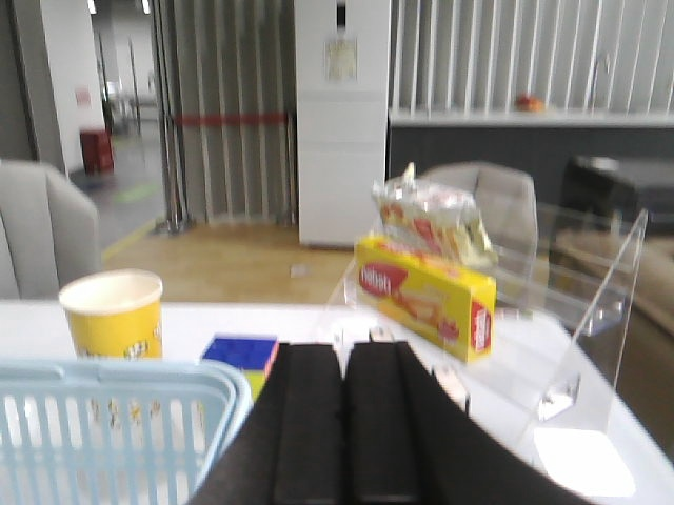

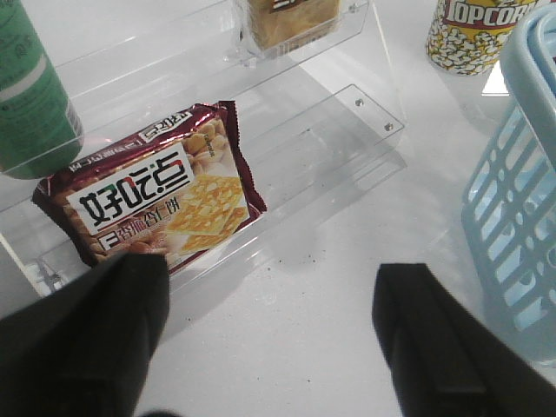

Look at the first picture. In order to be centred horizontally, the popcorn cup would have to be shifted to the right.
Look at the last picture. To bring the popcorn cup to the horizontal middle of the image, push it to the left.
